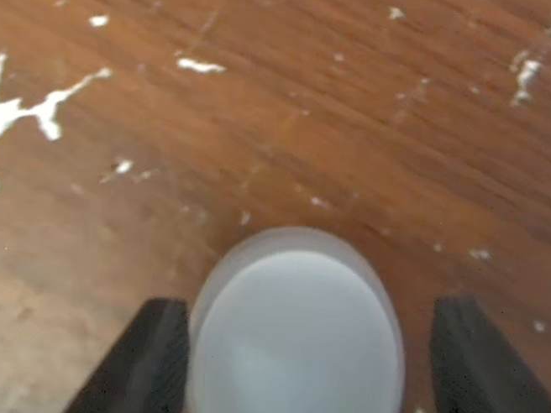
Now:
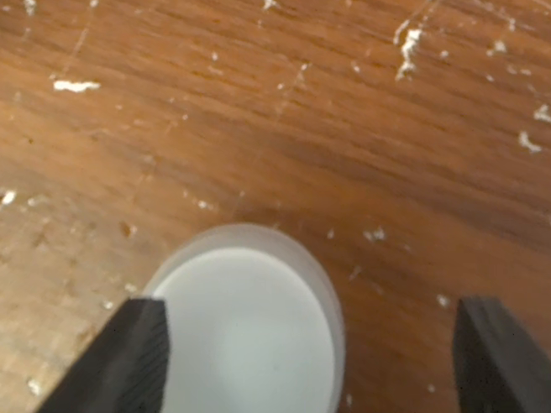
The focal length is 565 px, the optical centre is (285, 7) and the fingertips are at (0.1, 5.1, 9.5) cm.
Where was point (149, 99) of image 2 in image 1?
[271, 90]
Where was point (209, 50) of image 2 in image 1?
[334, 51]
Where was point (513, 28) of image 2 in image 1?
out of view
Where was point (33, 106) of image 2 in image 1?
[156, 79]
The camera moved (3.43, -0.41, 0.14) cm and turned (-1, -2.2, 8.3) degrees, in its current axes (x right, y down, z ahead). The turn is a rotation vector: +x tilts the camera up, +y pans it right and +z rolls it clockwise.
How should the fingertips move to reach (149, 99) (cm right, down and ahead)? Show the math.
Same point in image 1: (271, 90)
Lens distortion: small
Without the rotation = (271, 90) rotated by (1, 2.2, -8.3) degrees = (304, 80)
Parallax in x = 304 - 149 = 155 px
Pixels from centre = 304 - 285 = 19 px
Depth = (focal length × move right - pixels from centre × move ahead) / parallax = (565 × 3.43 - 19 × 0.14) / 155 = (1937.95 - 2.66) / 155 = 1935.29 / 155 = 12.5 cm
Right of the camera = (x - centre x) × depth / focal length = (149 - 285) × 12.5 / 565 = -3.0 cm
Down from the camera = (y - centre y) × depth / focal length = (99 - 7) × 12.5 / 565 = 2.0 cm
Offset = (right, down, depth) - fingertips = (-3.0, 2.0, 12.5) - (0.1, 5.1, 9.5) = (-3.1, -3.1, 3.0) cm
Would closing now pinch that exact spot? no
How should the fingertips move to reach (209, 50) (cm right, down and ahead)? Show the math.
Same point in image 1: (334, 51)
Lens distortion: small
Without the rotation = (334, 51) rotated by (1, 2.2, -8.3) degrees = (361, 32)
Parallax in x = 361 - 209 = 152 px
Pixels from centre = 361 - 285 = 76 px
Depth = (focal length × move right - pixels from centre × move ahead) / parallax = (565 × 3.43 - 76 × 0.14) / 152 = (1937.95 - 10.64) / 152 = 1927.31 / 152 = 12.7 cm
Right of the camera = (x - centre x) × depth / focal length = (209 - 285) × 12.7 / 565 = -1.7 cm
Down from the camera = (y - centre y) × depth / focal length = (50 - 7) × 12.7 / 565 = 1.0 cm
Offset = (right, down, depth) - fingertips = (-1.7, 1.0, 12.7) - (0.1, 5.1, 9.5) = (-1.8, -4.1, 3.2) cm
Would closing now pinch that exact spot? no
